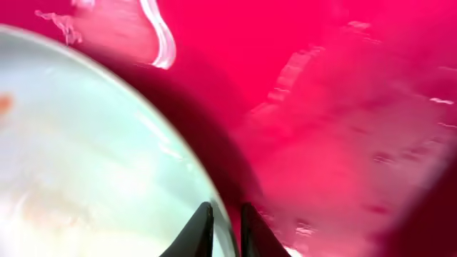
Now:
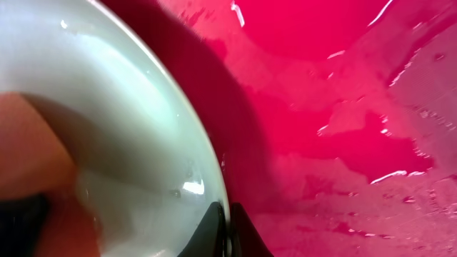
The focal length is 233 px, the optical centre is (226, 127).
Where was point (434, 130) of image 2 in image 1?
[274, 211]
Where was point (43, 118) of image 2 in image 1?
out of view
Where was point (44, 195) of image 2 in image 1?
out of view
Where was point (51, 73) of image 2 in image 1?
out of view
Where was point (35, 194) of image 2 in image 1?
out of view
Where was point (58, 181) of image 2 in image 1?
out of view
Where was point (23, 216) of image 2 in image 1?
out of view
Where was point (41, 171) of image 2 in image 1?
out of view
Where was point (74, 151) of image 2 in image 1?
out of view
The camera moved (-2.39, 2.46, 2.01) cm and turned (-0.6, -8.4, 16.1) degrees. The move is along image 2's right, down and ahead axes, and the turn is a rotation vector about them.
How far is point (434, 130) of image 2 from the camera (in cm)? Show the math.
Same point in image 1: (274, 211)
Lens distortion: small
With the camera's turn undone = (274, 211) rotated by (0.6, 8.4, -16.1) degrees = (333, 190)
Disparity in x = 333 - 434 = -101 px
Pixels from centre = 333 - 226 = 107 px
Depth = (focal length * move right - pixels from centre * move ahead) / disparity = (233 * (-2.39) - 107 * 2.01) / (-101) = (-556.87 - 215.07) / (-101) = -771.94 / (-101) = 7.6 cm
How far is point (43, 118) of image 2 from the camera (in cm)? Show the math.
Same point in image 1: out of view, so can't triangulate
Depth ~ 10.2 cm
